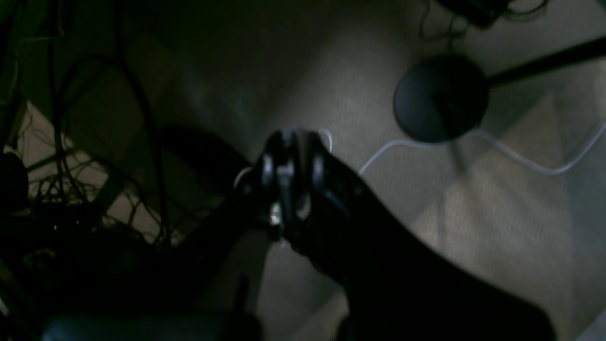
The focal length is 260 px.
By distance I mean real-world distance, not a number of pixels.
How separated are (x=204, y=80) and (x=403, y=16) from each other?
0.958 ft

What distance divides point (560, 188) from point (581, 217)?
1.71 inches

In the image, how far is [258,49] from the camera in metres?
0.372

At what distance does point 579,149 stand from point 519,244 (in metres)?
0.131

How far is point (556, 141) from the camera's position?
0.305 meters

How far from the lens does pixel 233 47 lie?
14.90 inches

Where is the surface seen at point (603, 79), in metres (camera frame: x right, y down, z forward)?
(0.341, -0.104, 0.288)

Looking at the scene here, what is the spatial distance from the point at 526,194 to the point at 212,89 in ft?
1.463

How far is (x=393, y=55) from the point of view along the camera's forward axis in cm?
34.4

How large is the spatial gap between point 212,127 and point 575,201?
489 millimetres

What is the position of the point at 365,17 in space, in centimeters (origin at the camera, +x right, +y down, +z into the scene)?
(8.2, -20.4, 34.4)

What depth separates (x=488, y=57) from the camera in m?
0.320

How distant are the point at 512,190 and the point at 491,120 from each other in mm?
91

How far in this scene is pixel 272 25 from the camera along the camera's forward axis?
364 mm

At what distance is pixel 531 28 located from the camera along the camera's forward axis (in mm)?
308

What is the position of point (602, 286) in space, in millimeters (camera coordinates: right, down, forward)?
(371, 144, 313)

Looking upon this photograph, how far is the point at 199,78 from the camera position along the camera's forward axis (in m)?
0.393

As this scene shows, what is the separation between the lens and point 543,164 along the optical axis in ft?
1.016
